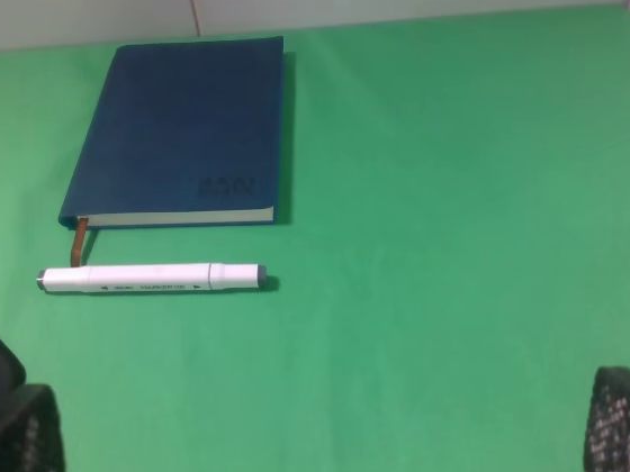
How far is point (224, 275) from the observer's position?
43.8cm

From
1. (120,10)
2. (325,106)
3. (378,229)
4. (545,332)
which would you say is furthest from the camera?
(120,10)

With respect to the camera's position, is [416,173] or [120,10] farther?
[120,10]

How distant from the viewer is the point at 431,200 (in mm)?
500

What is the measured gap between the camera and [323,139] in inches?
21.80

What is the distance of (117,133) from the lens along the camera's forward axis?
0.55m

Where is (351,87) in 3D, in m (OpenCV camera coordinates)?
(0.032, -0.131, 0.600)

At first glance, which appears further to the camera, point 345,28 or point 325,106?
point 345,28

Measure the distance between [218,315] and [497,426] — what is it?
0.598ft

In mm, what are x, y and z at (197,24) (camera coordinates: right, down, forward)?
(-116, -208, 666)

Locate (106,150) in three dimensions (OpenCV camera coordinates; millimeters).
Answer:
(-165, -68, 535)

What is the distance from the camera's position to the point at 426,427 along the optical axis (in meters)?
0.38

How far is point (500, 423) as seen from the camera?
1.251 feet

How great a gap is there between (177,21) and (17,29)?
6.13 inches

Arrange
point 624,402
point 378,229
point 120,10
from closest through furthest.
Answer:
point 624,402 → point 378,229 → point 120,10

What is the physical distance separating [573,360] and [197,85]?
1.214ft

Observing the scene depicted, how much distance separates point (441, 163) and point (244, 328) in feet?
0.68

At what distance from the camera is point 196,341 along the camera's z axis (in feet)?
1.40

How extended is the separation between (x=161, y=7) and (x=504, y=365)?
0.46m

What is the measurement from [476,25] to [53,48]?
1.352ft

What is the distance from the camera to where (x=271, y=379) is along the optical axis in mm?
407

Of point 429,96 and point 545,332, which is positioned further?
point 429,96

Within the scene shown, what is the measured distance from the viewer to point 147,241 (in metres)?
0.49
